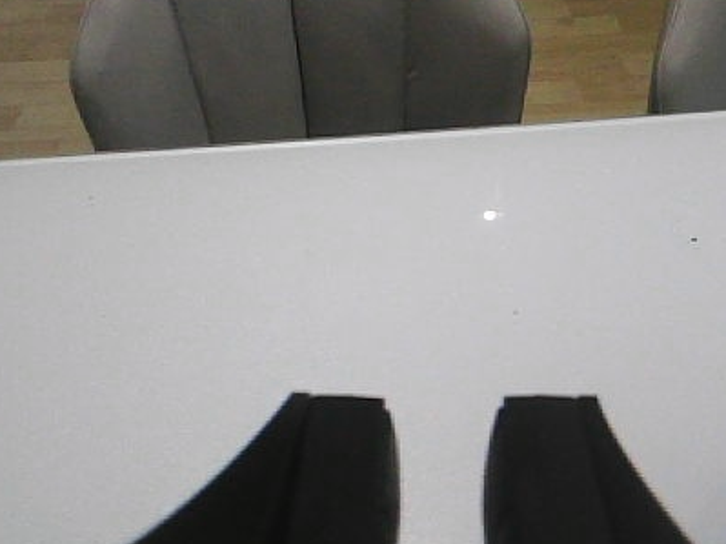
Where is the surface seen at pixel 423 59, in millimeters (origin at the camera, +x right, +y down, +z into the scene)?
(70, -249, 1035)

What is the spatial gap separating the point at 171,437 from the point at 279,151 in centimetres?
32.3

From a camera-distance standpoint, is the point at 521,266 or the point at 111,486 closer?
the point at 111,486

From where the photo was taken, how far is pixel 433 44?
1.017 meters

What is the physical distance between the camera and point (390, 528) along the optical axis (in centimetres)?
9.1

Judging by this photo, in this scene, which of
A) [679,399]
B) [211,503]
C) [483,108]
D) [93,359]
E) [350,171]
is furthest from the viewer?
[483,108]

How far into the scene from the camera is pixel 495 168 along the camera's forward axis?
77.2 cm

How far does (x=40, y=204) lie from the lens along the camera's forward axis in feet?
2.562

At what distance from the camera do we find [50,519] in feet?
1.771

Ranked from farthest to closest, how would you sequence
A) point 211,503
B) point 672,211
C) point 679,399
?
1. point 672,211
2. point 679,399
3. point 211,503

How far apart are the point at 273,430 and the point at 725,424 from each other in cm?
50.2

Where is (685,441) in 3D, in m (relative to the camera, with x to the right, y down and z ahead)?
(0.198, 0.104, 0.539)

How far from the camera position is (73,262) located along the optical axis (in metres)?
0.719

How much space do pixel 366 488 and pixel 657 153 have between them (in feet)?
2.407

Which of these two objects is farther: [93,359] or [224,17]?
[224,17]

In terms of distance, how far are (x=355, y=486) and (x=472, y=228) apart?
2.049 feet

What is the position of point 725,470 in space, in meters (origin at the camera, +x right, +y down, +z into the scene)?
(0.216, 0.119, 0.522)

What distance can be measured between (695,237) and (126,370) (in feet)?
1.428

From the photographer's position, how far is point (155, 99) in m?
0.995

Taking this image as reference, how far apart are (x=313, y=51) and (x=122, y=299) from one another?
50.1 cm

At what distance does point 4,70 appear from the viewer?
9.132ft

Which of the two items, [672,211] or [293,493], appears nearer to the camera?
[293,493]

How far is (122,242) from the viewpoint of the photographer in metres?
0.733
